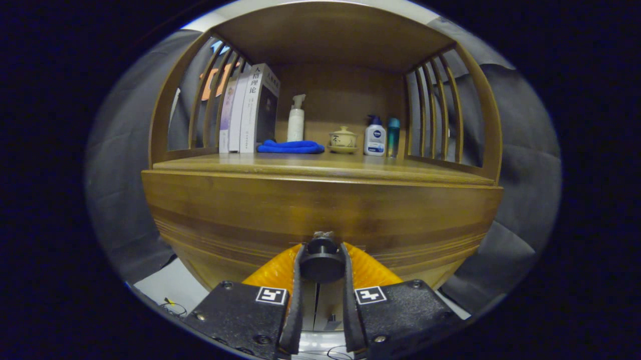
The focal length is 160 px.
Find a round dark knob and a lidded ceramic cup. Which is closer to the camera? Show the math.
Round dark knob: pixel (321, 260), depth ≈ 10.5 cm
Lidded ceramic cup: pixel (343, 139), depth ≈ 39.1 cm
Compare the depths: 10.5 < 39.1
Closer: round dark knob
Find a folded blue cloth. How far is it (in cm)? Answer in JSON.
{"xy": [290, 146], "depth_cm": 33.1}
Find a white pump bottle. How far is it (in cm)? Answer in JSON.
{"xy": [296, 120], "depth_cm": 40.5}
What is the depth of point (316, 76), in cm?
40.2
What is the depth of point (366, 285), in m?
0.074
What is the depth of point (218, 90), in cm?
25.3
